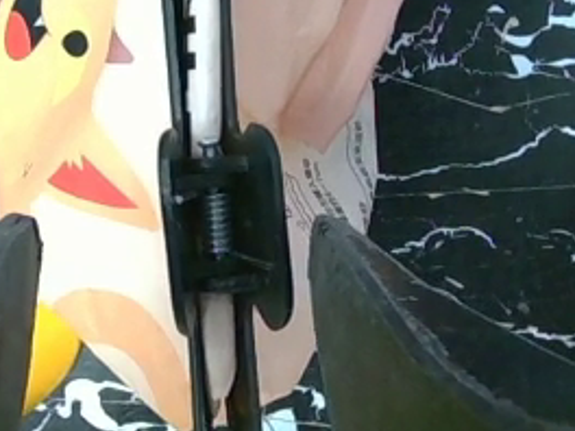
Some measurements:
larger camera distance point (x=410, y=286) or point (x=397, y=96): point (x=397, y=96)
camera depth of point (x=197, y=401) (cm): 17.0
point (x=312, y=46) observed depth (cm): 23.7
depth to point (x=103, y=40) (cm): 20.4
